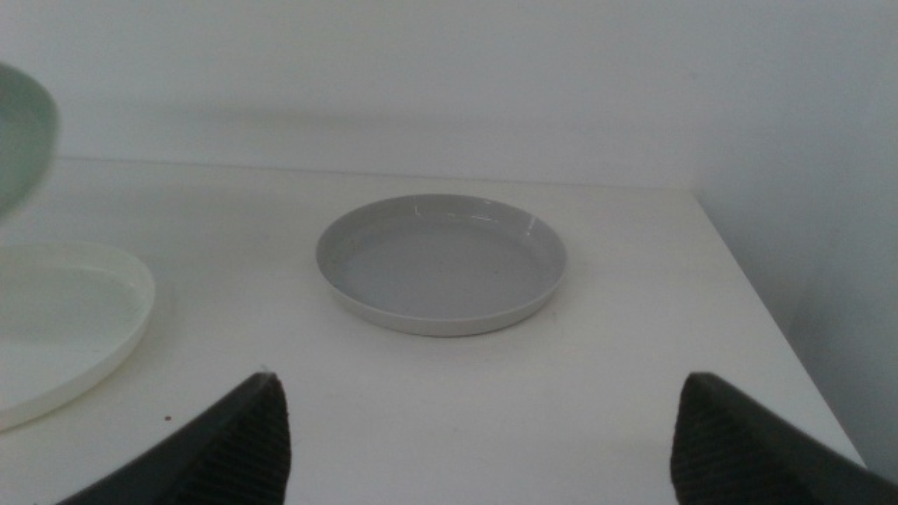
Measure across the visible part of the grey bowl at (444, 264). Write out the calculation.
True size ≈ 17.6 cm
Opposite edges: (319, 265), (564, 265)
Size in pixels = 564 − 319 = 245 px
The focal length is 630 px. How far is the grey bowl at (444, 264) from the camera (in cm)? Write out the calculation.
Depth = focal length × true size ÷ size in pixels = 630 × 17.6 ÷ 245 = 45.3 cm
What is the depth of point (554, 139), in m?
0.604
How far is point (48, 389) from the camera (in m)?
0.324
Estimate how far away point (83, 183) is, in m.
0.592
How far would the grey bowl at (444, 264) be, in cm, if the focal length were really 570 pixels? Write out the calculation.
Depth = focal length × true size ÷ size in pixels = 570 × 17.6 ÷ 245 = 40.9 cm
